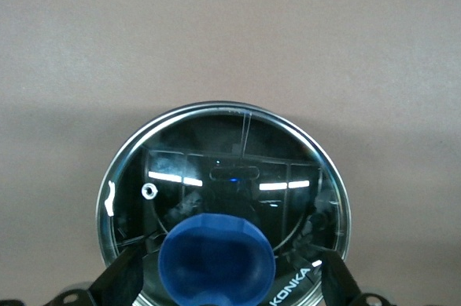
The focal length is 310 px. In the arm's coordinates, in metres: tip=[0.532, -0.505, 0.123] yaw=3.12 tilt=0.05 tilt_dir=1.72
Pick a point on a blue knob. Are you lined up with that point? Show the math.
Blue knob: pixel (216, 263)
Where the gripper would land: (232, 267)
Gap right in the picture ≈ -0.008 m
Gap up in the picture ≈ 0.004 m
Picture right, in the arm's axes = (cos(yaw), sin(yaw)) = (cos(3.12), sin(3.12)) = (-1.000, 0.022)
Picture up, in the arm's axes = (-sin(yaw), cos(yaw)) = (-0.022, -1.000)
Move = gap right · picture right + gap up · picture up = -0.008 · (-1.000, 0.022) + 0.004 · (-0.022, -1.000) = (0.008, -0.004) m
Goal = tip + move = (0.532, -0.505) + (0.008, -0.004) = (0.540, -0.509) m
Distance to move = √(0.008² + (-0.004)²) = 0.009 m
Lined up (within 0.02 m)? 0.009 < 0.02, so yes
